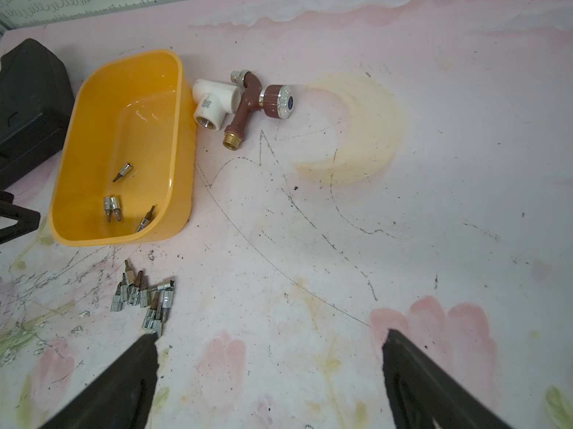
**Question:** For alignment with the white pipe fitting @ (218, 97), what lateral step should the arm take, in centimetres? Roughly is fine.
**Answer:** left by 7 centimetres

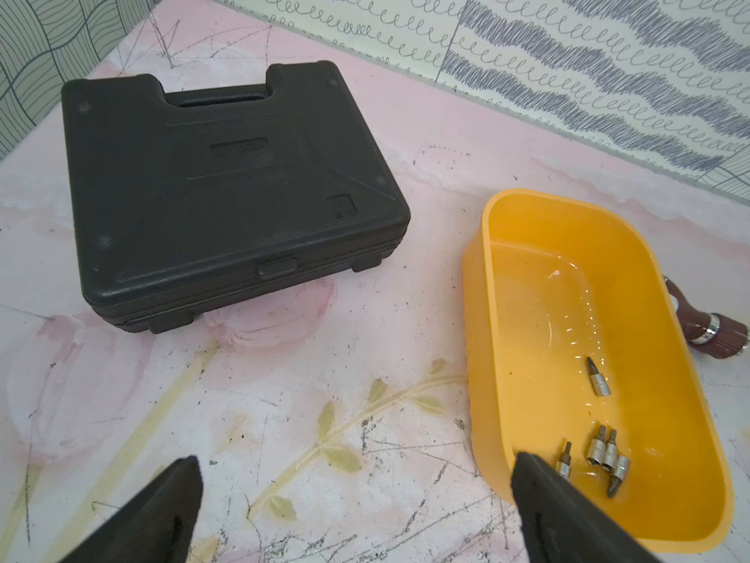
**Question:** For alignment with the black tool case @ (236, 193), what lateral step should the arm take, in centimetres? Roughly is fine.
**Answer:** left by 9 centimetres

